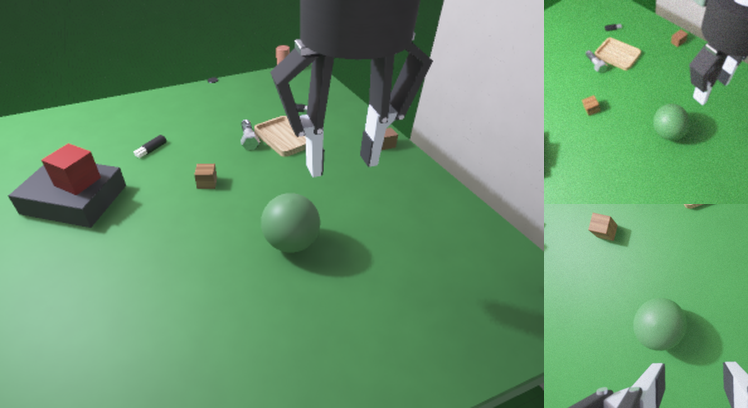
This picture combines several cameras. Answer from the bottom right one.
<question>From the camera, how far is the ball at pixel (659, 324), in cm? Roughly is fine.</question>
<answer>20 cm</answer>
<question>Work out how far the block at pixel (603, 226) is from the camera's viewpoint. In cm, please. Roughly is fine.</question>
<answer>27 cm</answer>
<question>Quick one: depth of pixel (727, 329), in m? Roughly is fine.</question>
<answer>0.24 m</answer>
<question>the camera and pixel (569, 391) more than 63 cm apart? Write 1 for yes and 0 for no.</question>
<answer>0</answer>
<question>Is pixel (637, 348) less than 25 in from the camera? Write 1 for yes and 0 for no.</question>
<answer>1</answer>
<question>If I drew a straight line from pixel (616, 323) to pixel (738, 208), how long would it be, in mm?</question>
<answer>253 mm</answer>
